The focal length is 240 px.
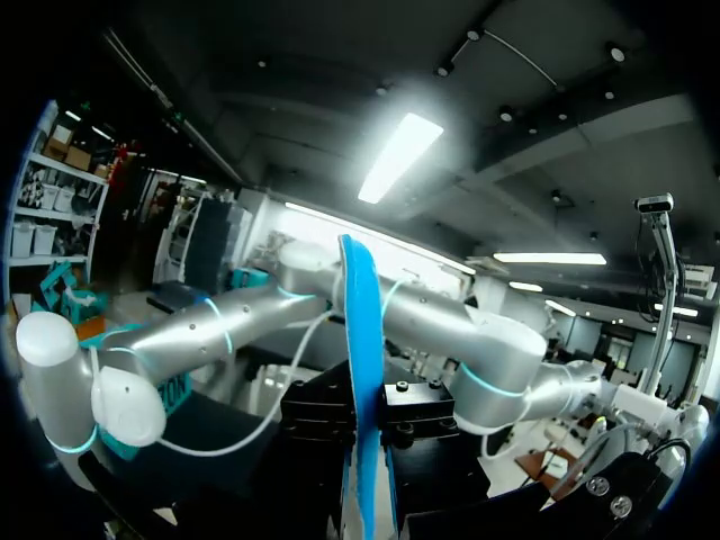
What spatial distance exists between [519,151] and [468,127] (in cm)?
77.8

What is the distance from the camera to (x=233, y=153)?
12.835ft

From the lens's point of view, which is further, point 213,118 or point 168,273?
point 168,273

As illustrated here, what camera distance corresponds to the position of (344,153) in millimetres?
4168

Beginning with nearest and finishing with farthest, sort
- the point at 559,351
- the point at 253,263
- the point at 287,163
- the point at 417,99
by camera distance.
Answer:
1. the point at 417,99
2. the point at 559,351
3. the point at 287,163
4. the point at 253,263

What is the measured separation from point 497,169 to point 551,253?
6.018 ft

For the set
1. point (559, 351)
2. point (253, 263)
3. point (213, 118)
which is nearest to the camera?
point (213, 118)

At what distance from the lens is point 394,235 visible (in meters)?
6.330

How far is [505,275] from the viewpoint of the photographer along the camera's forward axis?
6.519 meters

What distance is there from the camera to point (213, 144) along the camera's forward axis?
11.184 feet

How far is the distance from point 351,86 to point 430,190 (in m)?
2.479

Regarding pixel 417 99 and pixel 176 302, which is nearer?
pixel 176 302

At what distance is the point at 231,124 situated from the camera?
3150 millimetres

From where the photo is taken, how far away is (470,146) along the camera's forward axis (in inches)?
103.94

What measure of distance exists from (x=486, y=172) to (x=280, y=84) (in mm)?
2864

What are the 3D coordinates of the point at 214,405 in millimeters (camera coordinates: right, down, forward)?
(-516, 419, 577)

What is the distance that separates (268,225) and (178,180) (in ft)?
10.166

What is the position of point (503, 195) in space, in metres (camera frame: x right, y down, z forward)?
(1.974, -1.245, 2.985)

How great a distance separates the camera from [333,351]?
1.602 metres

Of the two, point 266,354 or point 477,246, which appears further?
point 477,246

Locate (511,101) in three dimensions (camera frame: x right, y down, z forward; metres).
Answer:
(1.449, -1.826, 1.605)

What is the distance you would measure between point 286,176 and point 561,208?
668.2 cm

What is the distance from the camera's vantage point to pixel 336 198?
617.7cm
